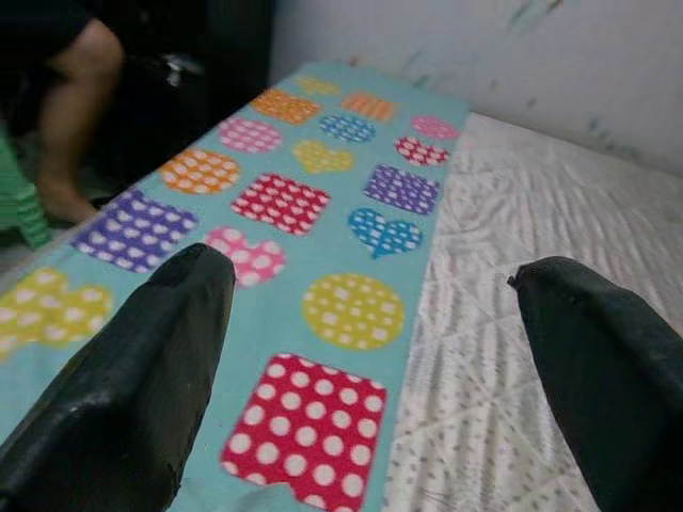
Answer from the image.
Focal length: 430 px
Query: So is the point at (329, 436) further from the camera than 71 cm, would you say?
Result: no
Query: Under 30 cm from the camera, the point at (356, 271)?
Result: no
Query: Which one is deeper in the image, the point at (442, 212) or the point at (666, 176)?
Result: the point at (666, 176)
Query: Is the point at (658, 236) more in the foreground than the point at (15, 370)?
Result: no
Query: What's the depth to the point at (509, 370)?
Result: 55.2 cm
